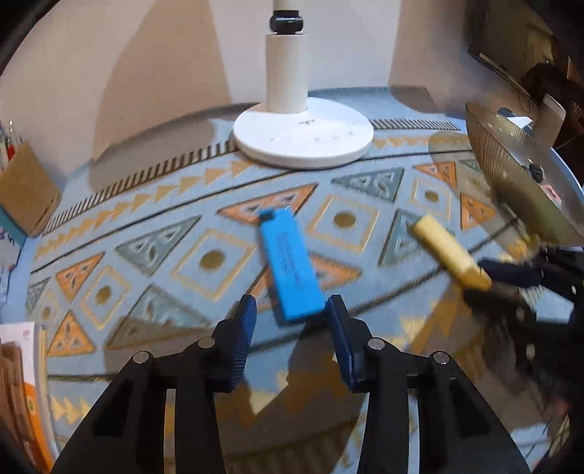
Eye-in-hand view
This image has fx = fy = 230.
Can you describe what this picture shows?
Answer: Black gripper fingers reach toward a blue stick-like object on a patterned surface, with a yellow stick-like object by another dark gripper on the right and a white round base with a post behind.
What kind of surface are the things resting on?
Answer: They are on a dark surface decorated with a geometric pattern of triangles and diamonds.
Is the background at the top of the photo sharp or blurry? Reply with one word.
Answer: Blurry
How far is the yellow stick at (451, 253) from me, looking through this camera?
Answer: 13.2 cm
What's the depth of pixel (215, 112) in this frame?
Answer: 26.5 cm
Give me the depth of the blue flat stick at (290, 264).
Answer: 13.0 cm
